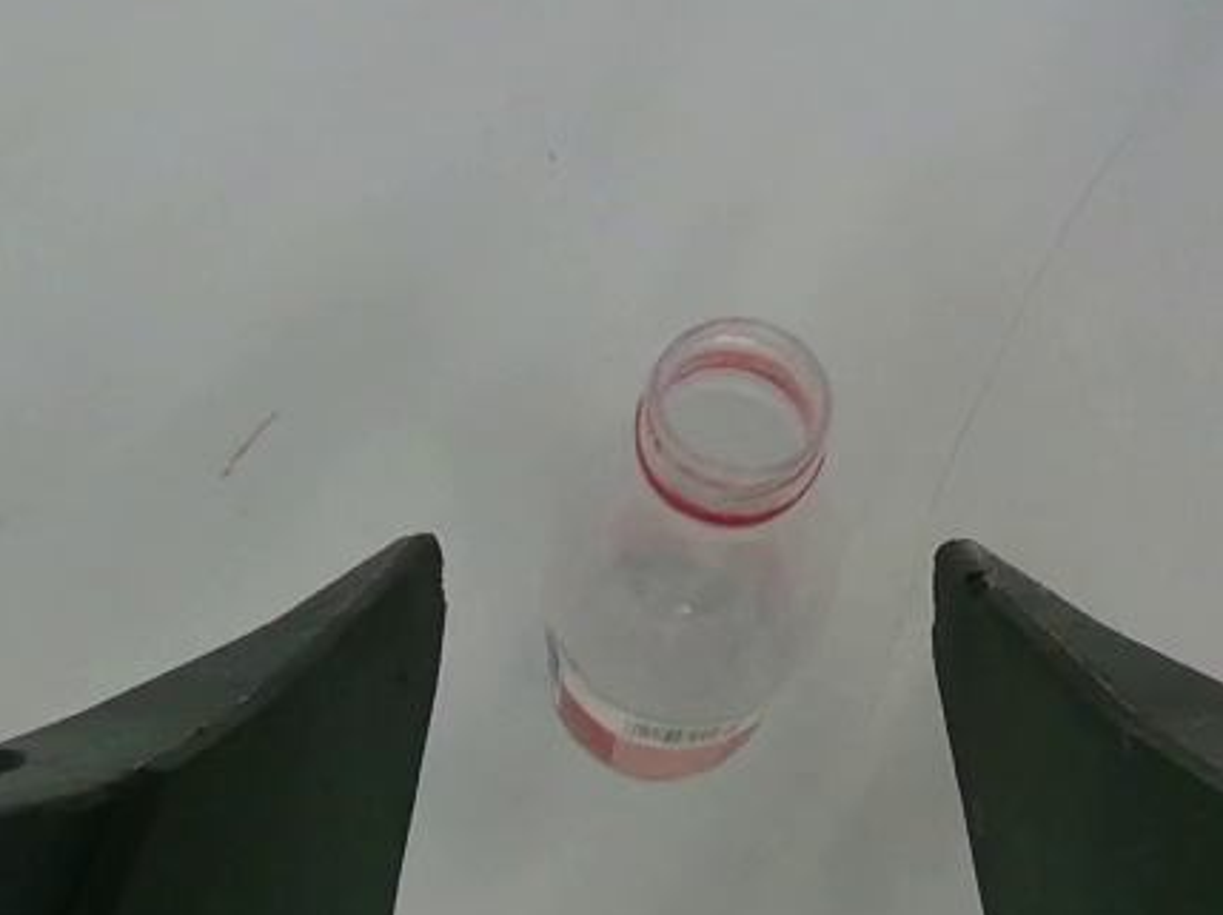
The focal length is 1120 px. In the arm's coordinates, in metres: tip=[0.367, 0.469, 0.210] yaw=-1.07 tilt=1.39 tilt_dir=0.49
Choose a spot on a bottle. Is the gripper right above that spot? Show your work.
Bottle: at (691, 560)
Going straight down, the gripper lands at: (642, 810)
Offset right in the image ≈ 0.003 m
Offset up in the image ≈ 0.018 m
Image right, in the arm's axes = (cos(yaw), sin(yaw)) = (cos(-1.07), sin(-1.07)) = (0.480, -0.877)
Image up, in the arm's axes = (-sin(yaw), cos(yaw)) = (0.877, 0.480)
Move = offset right × image right + offset up × image up = 0.003 × (0.480, -0.877) + 0.018 × (0.877, 0.480) = (0.017, 0.006) m
New position = tip + move = (0.367, 0.469) + (0.017, 0.006) = (0.384, 0.475) m
Distance to move = √(0.017² + 0.006²) = 0.018 m
Lined up (within 0.02 m)? 0.018 < 0.02, so yes
